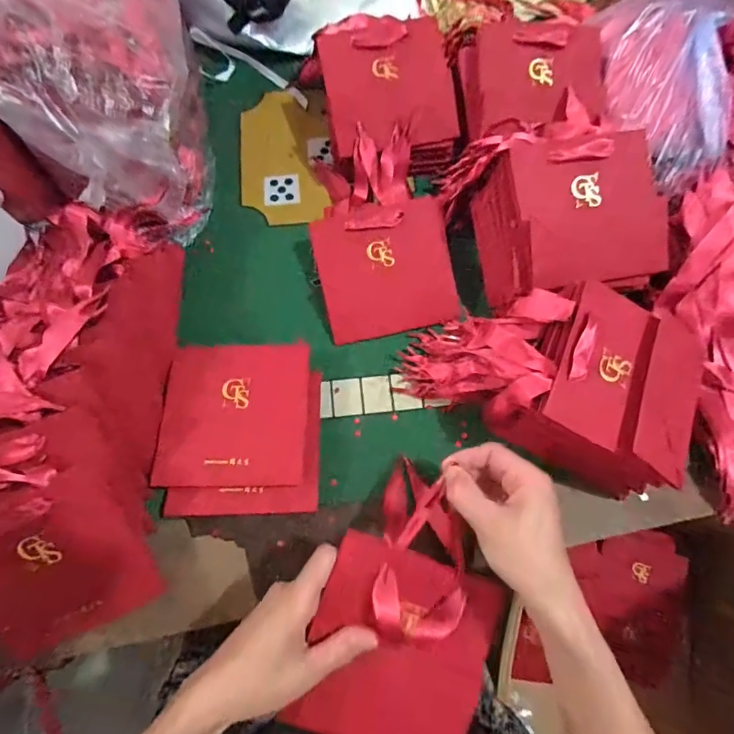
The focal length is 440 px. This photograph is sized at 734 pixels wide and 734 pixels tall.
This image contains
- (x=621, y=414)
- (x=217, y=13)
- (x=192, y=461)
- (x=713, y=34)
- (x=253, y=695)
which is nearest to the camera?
(x=253, y=695)

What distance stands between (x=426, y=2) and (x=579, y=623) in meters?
0.78

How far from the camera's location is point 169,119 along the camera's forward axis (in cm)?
40.2

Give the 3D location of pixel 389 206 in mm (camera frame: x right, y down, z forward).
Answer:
(25, -178, 490)

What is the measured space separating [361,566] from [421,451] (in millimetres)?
136

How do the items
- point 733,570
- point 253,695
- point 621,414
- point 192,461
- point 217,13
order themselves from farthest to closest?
point 733,570 → point 217,13 → point 192,461 → point 621,414 → point 253,695

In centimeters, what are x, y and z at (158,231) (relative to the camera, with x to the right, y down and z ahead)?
(-23.3, -15.1, 49.3)

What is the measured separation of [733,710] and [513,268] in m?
0.78

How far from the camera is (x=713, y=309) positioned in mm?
438

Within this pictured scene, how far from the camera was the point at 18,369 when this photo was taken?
0.37 m

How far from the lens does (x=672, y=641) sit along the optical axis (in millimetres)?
777

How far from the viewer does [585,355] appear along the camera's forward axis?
1.194ft

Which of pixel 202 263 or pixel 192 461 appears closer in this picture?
pixel 192 461

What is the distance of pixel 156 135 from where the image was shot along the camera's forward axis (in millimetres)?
401

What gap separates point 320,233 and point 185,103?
24.5cm

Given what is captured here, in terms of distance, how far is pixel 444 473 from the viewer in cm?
35.0

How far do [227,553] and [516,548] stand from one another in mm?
263

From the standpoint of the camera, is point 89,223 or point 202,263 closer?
point 89,223

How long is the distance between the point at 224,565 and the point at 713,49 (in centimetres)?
71.0

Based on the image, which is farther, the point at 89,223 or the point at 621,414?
the point at 89,223

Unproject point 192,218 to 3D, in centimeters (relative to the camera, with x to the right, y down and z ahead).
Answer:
(-20.5, -17.4, 51.8)

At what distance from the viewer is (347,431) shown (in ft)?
1.47

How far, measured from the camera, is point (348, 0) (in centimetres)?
64.2
